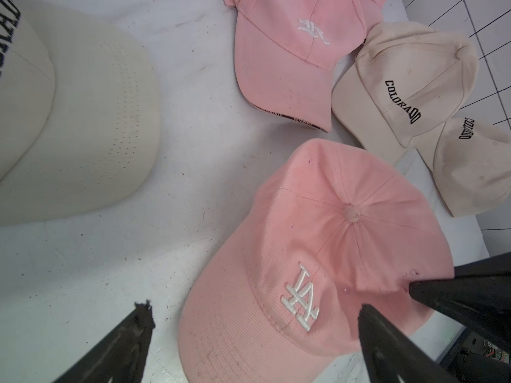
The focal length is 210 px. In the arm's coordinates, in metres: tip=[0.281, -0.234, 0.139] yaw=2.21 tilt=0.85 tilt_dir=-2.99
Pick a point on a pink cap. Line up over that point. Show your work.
Pink cap: pixel (338, 236)
Where the gripper would land: (194, 284)
Error right in the picture ≈ 0.119 m
Error up in the picture ≈ 0.038 m
Picture right, in the arm's axes = (cos(yaw), sin(yaw)) = (cos(2.21), sin(2.21)) = (-0.597, 0.803)
Picture up, in the arm's axes = (-sin(yaw), cos(yaw)) = (-0.803, -0.597)
Move = error right × picture right + error up × picture up = 0.119 × (-0.597, 0.803) + 0.038 × (-0.803, -0.597) = (-0.102, 0.073) m
New position = tip + move = (0.281, -0.234) + (-0.102, 0.073) = (0.179, -0.161) m
Length of the move = √((-0.102)² + 0.073²) = 0.125 m
Lined up already (within 0.02 m)? 0.125 ≥ 0.02, so no
